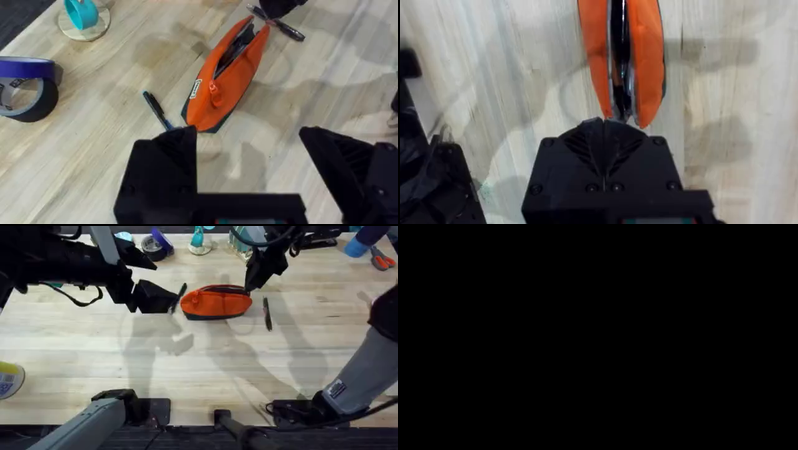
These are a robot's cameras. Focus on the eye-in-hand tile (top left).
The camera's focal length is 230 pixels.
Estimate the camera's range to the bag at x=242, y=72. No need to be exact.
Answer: 38 centimeters
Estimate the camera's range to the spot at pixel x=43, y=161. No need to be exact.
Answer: 39 centimeters
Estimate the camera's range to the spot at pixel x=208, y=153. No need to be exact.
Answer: 42 centimeters
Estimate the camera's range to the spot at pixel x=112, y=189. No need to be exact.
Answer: 39 centimeters
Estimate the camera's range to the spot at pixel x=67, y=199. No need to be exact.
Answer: 38 centimeters
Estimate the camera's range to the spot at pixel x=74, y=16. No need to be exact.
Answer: 41 centimeters
